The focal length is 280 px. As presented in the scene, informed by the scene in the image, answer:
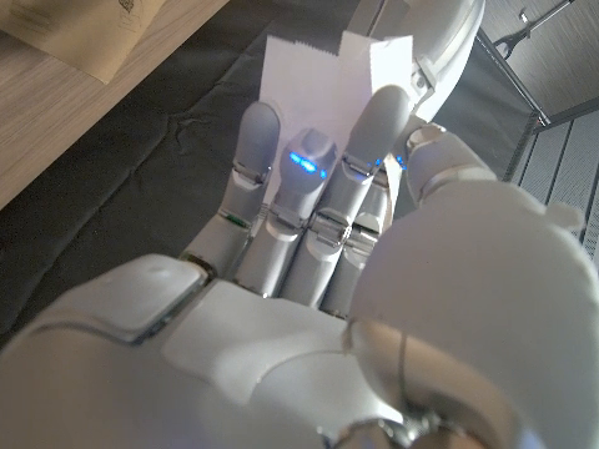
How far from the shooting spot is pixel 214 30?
0.603 meters

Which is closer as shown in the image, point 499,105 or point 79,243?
point 79,243

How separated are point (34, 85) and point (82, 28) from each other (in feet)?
0.497

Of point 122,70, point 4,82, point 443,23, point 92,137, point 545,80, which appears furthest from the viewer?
point 545,80

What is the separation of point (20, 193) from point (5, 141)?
12.7 cm

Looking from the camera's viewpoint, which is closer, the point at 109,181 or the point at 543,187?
the point at 109,181

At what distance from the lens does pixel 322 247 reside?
0.329ft

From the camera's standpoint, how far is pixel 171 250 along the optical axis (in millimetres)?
504

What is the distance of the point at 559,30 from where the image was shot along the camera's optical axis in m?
1.434

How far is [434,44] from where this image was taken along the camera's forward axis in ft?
0.505

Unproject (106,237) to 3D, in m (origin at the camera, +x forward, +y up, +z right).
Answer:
(0.476, -0.021, -0.314)

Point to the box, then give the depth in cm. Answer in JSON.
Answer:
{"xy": [61, 30], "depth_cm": 23.4}

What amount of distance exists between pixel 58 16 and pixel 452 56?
0.281 meters

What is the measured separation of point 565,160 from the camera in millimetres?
1520

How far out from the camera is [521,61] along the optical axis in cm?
160.7

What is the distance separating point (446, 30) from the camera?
0.497 feet

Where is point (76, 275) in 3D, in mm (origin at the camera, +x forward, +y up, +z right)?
(456, -74, -347)

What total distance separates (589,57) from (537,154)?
1.631 ft
